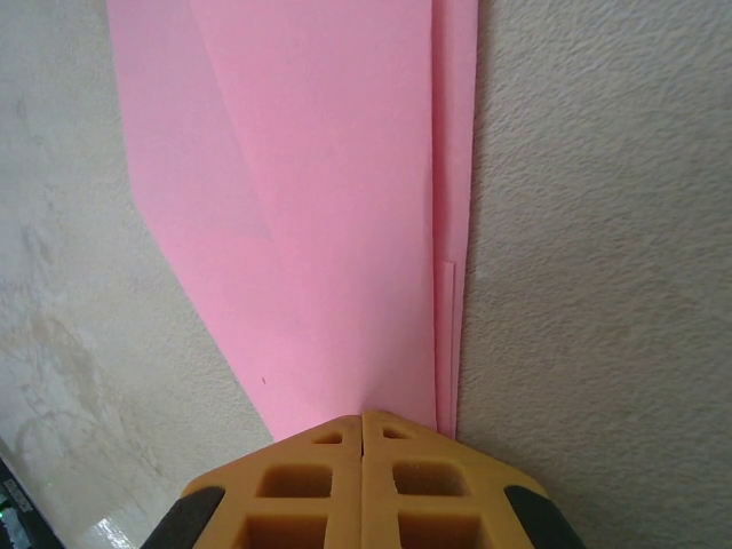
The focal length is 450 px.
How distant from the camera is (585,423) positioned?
0.066 m

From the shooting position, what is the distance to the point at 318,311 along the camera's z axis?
3.63 inches

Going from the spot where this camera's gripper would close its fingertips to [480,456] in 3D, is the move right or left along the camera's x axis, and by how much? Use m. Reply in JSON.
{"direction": "right", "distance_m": 0.018}

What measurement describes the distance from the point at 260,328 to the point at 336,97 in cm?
5.7

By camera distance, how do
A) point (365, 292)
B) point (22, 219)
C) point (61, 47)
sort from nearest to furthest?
1. point (365, 292)
2. point (61, 47)
3. point (22, 219)

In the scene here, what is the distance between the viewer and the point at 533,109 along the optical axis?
0.192 feet

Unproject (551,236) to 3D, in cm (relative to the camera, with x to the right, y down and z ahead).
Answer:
(2.6, -0.5, 6.2)

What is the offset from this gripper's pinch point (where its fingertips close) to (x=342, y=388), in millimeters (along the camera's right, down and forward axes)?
(-5, -10, 0)

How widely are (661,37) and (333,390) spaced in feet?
0.262

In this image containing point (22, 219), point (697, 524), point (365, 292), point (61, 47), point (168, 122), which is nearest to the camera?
point (697, 524)

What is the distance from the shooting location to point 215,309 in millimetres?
118

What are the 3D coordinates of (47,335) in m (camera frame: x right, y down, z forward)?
(-0.153, 0.031, 0.216)

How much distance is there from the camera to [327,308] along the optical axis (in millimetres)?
90

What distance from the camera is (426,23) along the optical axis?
2.46 inches

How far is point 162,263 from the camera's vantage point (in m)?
0.128

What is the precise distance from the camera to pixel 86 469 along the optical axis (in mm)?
238

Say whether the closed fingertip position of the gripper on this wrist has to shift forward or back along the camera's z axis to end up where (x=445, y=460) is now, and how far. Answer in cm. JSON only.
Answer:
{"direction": "back", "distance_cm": 2.2}

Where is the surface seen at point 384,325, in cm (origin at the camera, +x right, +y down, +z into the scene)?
(0.4, 1.0, 8.2)

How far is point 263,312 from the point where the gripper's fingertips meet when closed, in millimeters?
36

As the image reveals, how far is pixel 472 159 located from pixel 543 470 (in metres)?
0.050

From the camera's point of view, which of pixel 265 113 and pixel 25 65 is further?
pixel 25 65

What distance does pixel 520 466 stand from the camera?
2.93 inches

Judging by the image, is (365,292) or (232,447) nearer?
(365,292)

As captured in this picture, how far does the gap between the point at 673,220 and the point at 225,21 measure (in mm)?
84

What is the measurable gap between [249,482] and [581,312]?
2.08 inches

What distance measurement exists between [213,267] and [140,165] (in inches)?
1.46
